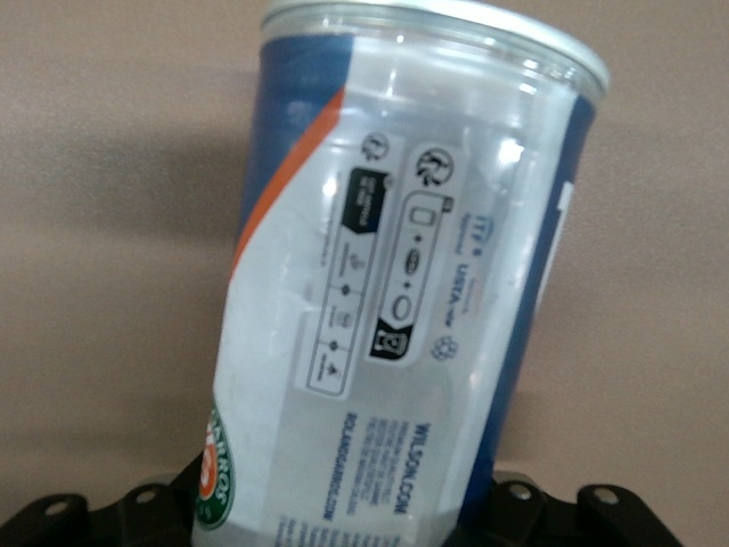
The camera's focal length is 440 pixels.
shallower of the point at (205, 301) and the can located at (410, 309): can located at (410, 309)
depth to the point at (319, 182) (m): 0.076
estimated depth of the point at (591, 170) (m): 0.137
